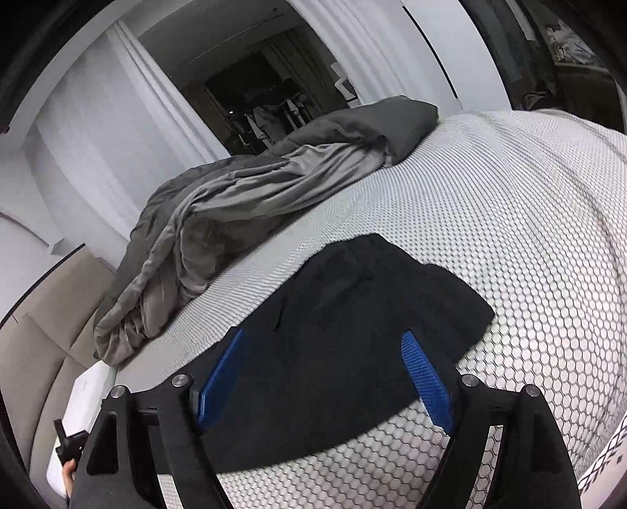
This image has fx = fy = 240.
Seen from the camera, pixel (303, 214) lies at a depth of 28 inches.
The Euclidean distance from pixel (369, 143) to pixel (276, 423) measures 29 inches.
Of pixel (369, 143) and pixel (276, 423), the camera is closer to pixel (276, 423).
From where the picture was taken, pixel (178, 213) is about 23 inches away.
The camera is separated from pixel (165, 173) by 57 inches.
